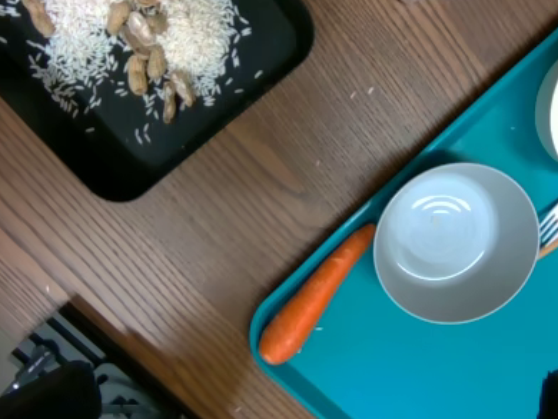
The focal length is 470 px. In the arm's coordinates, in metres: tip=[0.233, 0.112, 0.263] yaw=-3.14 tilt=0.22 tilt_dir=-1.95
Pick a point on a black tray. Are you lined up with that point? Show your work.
Black tray: at (120, 166)
Spot straight below the gripper: (290, 178)
Gap right in the image ≈ -0.126 m
Gap up in the image ≈ 0.008 m
Image right, in the arm's axes = (cos(yaw), sin(yaw)) = (cos(-3.14), sin(-3.14)) = (-1.000, -0.002)
Image up, in the arm's axes = (-sin(yaw), cos(yaw)) = (0.002, -1.000)
Move = gap right × image right + gap up × image up = -0.126 × (-1.000, -0.002) + 0.008 × (0.002, -1.000) = (0.126, -0.008) m
New position = tip + move = (0.233, 0.112) + (0.126, -0.008) = (0.359, 0.104) m
Distance to move = √(0.126² + (-0.008)²) = 0.126 m
Lined up (within 0.02 m)? 0.126 ≥ 0.02, so no
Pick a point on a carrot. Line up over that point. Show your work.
Carrot: at (285, 335)
Spot straight below the gripper: (290, 178)
Gap right in the image ≈ -0.005 m
Gap up in the image ≈ -0.119 m
Image right, in the arm's axes = (cos(yaw), sin(yaw)) = (cos(-3.14), sin(-3.14)) = (-1.000, -0.002)
Image up, in the arm's axes = (-sin(yaw), cos(yaw)) = (0.002, -1.000)
Move = gap right × image right + gap up × image up = -0.005 × (-1.000, -0.002) + (-0.119) × (0.002, -1.000) = (0.005, 0.119) m
New position = tip + move = (0.233, 0.112) + (0.005, 0.119) = (0.238, 0.231) m
Distance to move = √(0.005² + 0.119²) = 0.119 m
Lined up before moving (within 0.02 m)? 0.119 ≥ 0.02, so no
